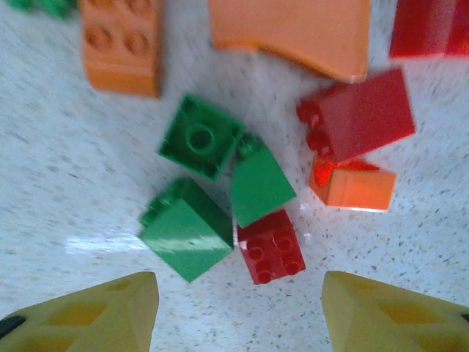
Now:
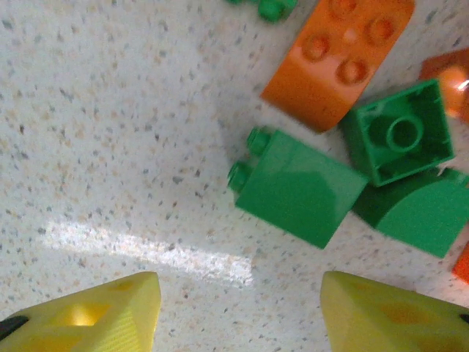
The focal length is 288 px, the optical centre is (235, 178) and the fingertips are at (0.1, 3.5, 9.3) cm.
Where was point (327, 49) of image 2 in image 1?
[109, 33]
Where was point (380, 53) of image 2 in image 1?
[149, 21]
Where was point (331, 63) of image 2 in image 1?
[120, 42]
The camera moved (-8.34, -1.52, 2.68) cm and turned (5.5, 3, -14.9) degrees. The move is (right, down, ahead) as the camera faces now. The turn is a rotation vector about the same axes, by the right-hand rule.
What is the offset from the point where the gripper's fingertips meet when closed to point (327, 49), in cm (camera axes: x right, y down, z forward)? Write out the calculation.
Same point in image 1: (109, 33)
Lens distortion: small
Without the rotation = (109, 33) rotated by (-5.5, -3, 14.9) degrees = (135, 35)
Shift in x = 135 - 327 = -192 px
Pixels from centre = 135 - 235 = -100 px
Depth = (focal length × move right - pixels from centre × move ahead) / shift = (288 × (-8.34) - (-100) × 2.68) / (-192) = (-2401.92 - (-268)) / (-192) = -2133.92 / (-192) = 11.1 cm
Right of the camera = (x - centre x) × depth / focal length = (327 - 235) × 11.1 / 288 = 3.5 cm
Down from the camera = (y - centre y) × depth / focal length = (49 - 178) × 11.1 / 288 = -5.0 cm
Offset = (right, down, depth) - fingertips = (3.5, -5.0, 11.1) - (0.1, 3.5, 9.3) = (3.4, -8.5, 1.8) cm
If I closed now, would that point be between the fingertips? no
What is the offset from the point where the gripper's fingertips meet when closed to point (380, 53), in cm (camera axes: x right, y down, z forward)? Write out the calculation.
Same point in image 1: (149, 21)
Lens distortion: small
Without the rotation = (149, 21) rotated by (-5.5, -3, 14.9) degrees = (176, 35)
Shift in x = 176 - 380 = -204 px
Pixels from centre = 176 - 235 = -59 px
Depth = (focal length × move right - pixels from centre × move ahead) / shift = (288 × (-8.34) - (-59) × 2.68) / (-204) = (-2401.92 - (-158.12)) / (-204) = -2243.8 / (-204) = 11.0 cm
Right of the camera = (x - centre x) × depth / focal length = (380 - 235) × 11.0 / 288 = 5.5 cm
Down from the camera = (y - centre y) × depth / focal length = (53 - 178) × 11.0 / 288 = -4.8 cm
Offset = (right, down, depth) - fingertips = (5.5, -4.8, 11.0) - (0.1, 3.5, 9.3) = (5.4, -8.3, 1.7) cm
If I closed now, would that point be between the fingertips? no
